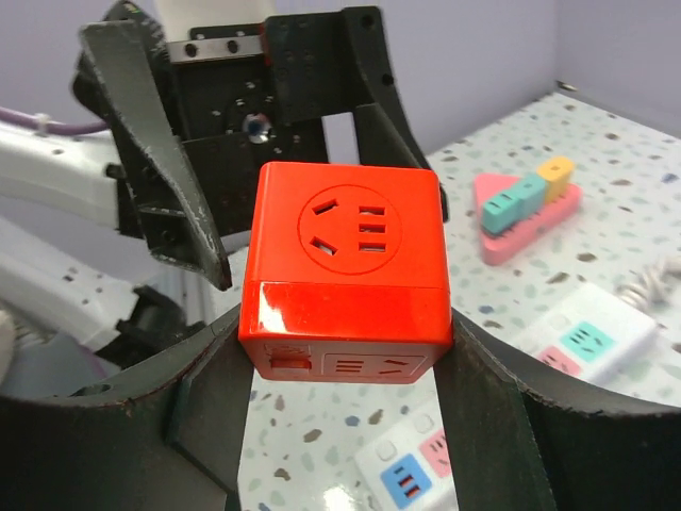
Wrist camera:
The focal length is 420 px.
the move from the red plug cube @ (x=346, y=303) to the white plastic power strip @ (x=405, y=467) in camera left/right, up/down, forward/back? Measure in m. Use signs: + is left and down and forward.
[-0.050, 0.167, 0.247]
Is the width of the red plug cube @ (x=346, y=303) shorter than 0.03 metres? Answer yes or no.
no
